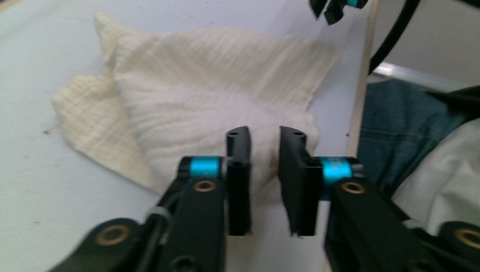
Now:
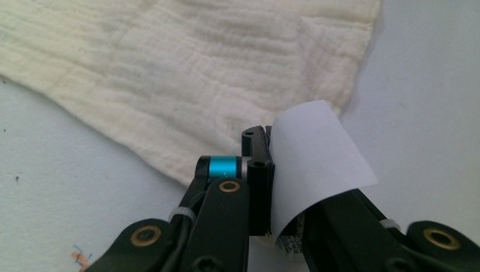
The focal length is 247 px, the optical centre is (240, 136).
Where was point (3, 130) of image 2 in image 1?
[27, 190]
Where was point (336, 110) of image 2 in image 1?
hidden
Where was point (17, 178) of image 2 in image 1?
[37, 221]
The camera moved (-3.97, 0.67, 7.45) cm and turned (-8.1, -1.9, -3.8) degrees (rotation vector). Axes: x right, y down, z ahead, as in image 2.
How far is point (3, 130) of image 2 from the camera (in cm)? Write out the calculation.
In image 1: (27, 190)
Lens distortion: small
Corrected for the turn = (27, 190) rotated by (8.1, 1.9, 3.8) degrees = (42, 140)
Disparity in x = 42 − 3 = 39 px
Pixels from centre = 42 − 240 = -198 px
Depth = (focal length × move right − pixels from centre × move ahead) ÷ disparity = (247 × (-3.97) − (-198) × 7.45) ÷ 39 = (-980.59 − (-1475.1)) ÷ 39 = 494.51 ÷ 39 = 12.7 cm
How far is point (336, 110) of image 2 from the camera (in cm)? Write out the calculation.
In image 1: hidden, so can't triangulate
Estimated depth ≈ 13.0 cm
